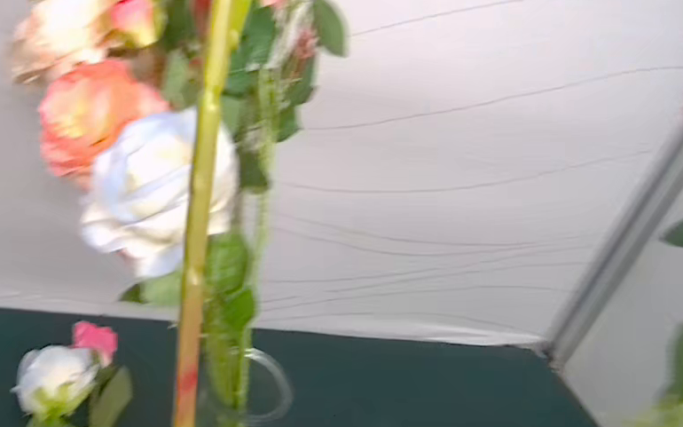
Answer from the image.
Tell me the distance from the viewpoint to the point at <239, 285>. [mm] Looks like 375 millimetres.
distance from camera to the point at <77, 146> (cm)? I'd estimate 30.2 centimetres.
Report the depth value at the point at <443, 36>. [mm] Depth: 681 millimetres.
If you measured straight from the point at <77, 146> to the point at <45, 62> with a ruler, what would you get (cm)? I'd say 5.6 centimetres.
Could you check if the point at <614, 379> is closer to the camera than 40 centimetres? No.
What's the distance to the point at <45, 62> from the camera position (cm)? Around 31.3 centimetres.
